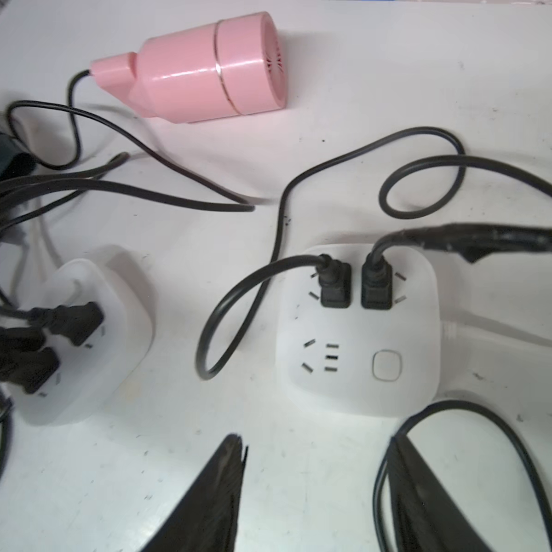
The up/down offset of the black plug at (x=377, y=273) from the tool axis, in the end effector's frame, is 1.5 centimetres up.
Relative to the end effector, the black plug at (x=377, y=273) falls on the right.
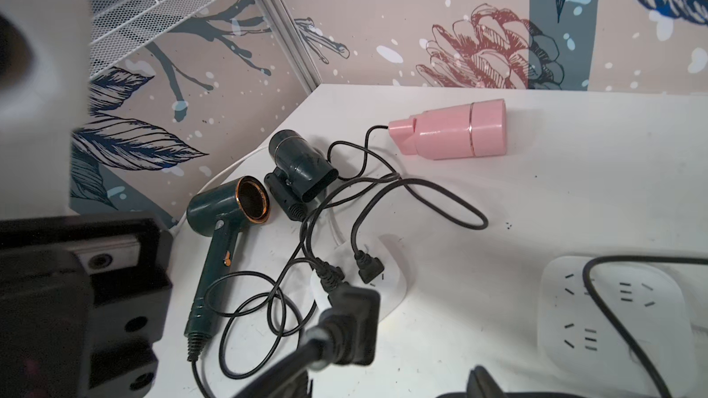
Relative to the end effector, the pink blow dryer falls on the right.
